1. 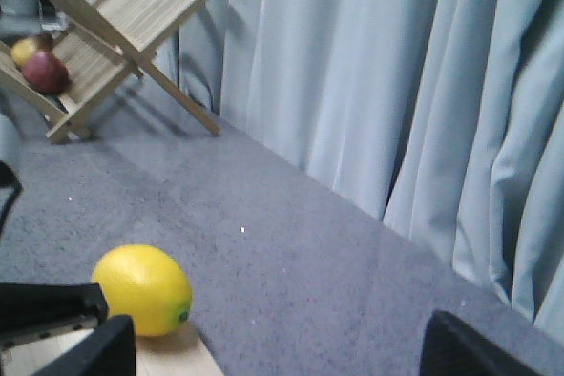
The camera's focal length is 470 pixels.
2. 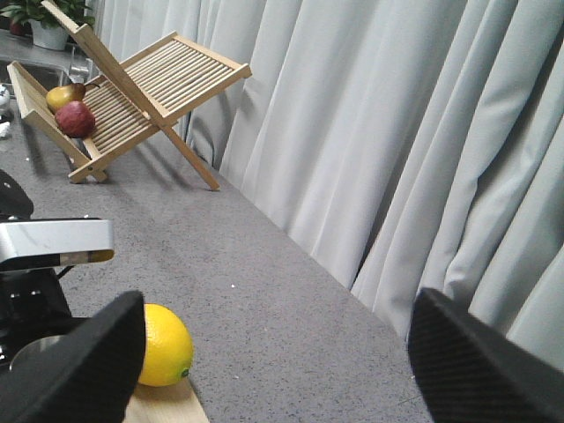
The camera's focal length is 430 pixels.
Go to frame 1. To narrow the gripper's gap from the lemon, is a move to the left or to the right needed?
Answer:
Left.
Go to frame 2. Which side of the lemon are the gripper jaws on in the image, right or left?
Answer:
Right.
